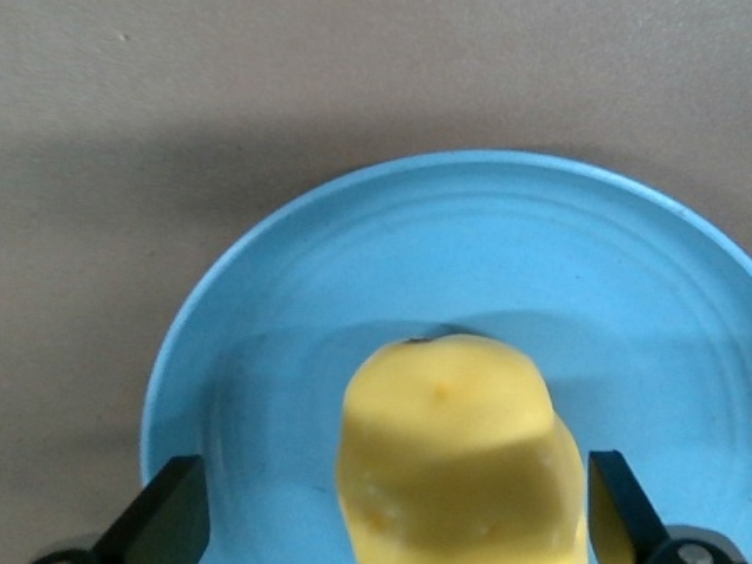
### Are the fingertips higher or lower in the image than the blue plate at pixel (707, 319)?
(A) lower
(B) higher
A

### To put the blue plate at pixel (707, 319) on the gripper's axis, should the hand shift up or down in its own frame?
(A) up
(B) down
A

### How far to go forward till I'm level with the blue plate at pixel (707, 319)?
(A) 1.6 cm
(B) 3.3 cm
A

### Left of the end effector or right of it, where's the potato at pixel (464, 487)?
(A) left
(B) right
B

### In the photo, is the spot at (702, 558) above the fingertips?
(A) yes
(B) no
B

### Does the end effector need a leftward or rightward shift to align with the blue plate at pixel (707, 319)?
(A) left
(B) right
B

